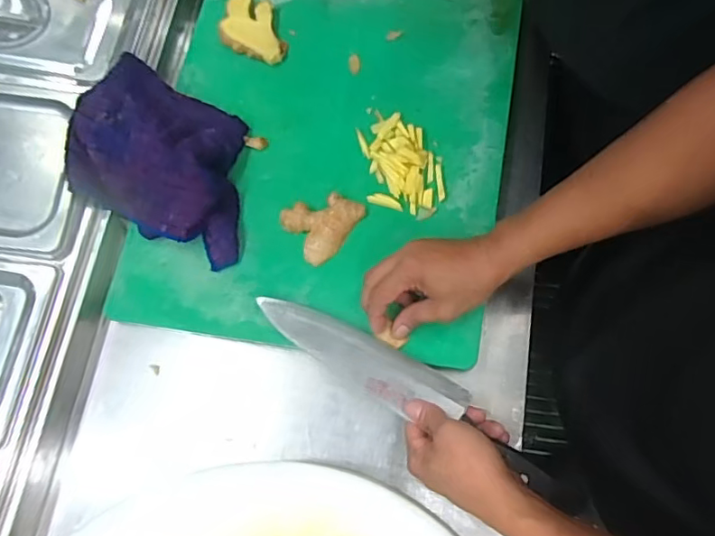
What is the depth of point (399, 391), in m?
0.47
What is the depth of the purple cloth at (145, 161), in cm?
52.9
